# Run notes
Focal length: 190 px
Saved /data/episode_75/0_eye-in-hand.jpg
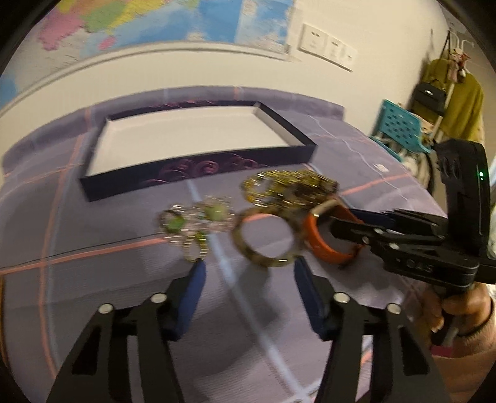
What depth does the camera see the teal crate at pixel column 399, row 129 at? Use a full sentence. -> Seen from the camera, the teal crate at pixel column 399, row 129 lies at a depth of 0.604 metres.
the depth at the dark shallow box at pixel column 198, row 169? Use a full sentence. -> In camera coordinates, the dark shallow box at pixel column 198, row 169 has a depth of 0.193 metres.
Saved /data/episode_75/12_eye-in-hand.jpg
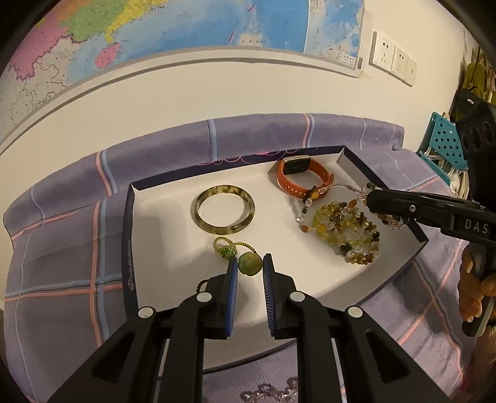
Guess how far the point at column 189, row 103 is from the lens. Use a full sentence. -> In this image, the depth of the point at column 189, row 103 is roughly 0.224 metres.
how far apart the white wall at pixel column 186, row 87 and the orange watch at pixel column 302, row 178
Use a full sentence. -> The distance from the white wall at pixel column 186, row 87 to the orange watch at pixel column 302, row 178 is 0.201 metres.
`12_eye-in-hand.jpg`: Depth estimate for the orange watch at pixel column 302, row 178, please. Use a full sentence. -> The orange watch at pixel column 302, row 178 has a depth from the camera of 0.236 metres.
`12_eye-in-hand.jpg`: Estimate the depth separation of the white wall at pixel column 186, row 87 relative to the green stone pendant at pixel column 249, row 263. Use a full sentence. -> The white wall at pixel column 186, row 87 sits deeper in the scene than the green stone pendant at pixel column 249, row 263, by 0.075 metres.
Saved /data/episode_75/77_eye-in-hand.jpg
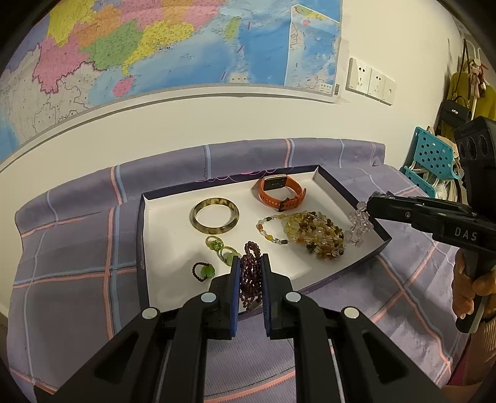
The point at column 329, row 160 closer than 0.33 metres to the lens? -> no
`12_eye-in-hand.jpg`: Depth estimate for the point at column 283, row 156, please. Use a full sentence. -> The point at column 283, row 156 lies at roughly 0.230 metres from the camera.
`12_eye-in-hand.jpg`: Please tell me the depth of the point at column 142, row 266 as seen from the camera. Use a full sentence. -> The picture puts the point at column 142, row 266 at a depth of 0.148 metres.
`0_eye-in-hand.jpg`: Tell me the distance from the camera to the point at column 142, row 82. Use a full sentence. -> Seen from the camera, the point at column 142, row 82 lies at a depth of 0.280 metres.
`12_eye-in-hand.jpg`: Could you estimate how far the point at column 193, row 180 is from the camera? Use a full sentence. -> The point at column 193, row 180 is at a depth of 0.206 metres.
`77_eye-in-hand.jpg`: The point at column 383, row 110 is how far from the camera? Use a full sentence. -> The picture puts the point at column 383, row 110 at a depth of 0.419 metres.
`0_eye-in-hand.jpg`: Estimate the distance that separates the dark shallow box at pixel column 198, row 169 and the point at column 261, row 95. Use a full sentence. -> The direct distance between the dark shallow box at pixel column 198, row 169 and the point at column 261, row 95 works out to 0.339 metres.
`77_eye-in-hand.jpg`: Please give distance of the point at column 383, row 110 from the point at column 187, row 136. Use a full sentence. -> The real-world distance between the point at column 383, row 110 and the point at column 187, row 136 is approximately 0.577 metres.
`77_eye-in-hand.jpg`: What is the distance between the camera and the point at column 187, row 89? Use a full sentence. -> Seen from the camera, the point at column 187, row 89 lies at a depth of 0.243 metres.
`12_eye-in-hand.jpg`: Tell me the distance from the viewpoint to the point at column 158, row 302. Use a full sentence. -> The point at column 158, row 302 has a depth from the camera of 0.132 metres.
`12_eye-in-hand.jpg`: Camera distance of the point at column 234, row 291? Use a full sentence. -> The camera sees the point at column 234, row 291 at a depth of 0.093 metres.
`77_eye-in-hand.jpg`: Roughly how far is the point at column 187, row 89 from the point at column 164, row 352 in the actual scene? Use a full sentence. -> From the point at column 187, row 89 to the point at column 164, row 352 it is 0.322 metres.
